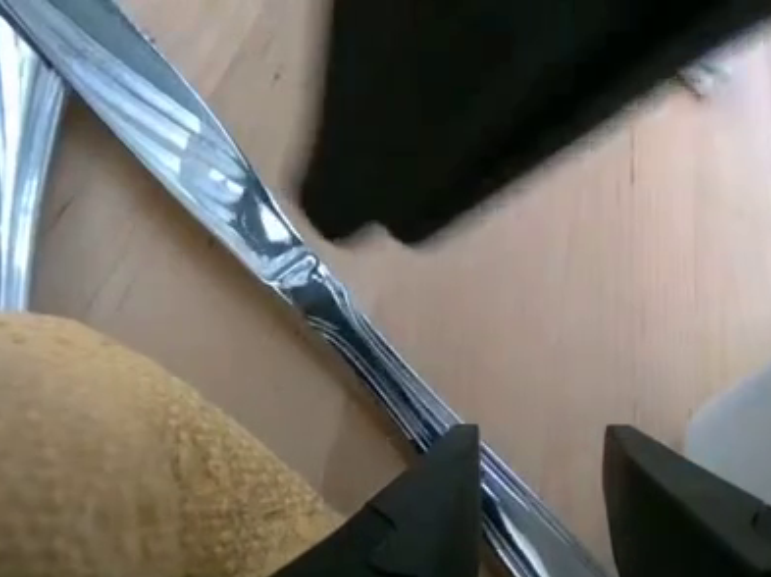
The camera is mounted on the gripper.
gripper line-up move for the utensil handle at (548, 562) ... 4 millimeters right and 31 millimeters down
viewer distance to the utensil handle at (548, 562) ... 130 millimeters
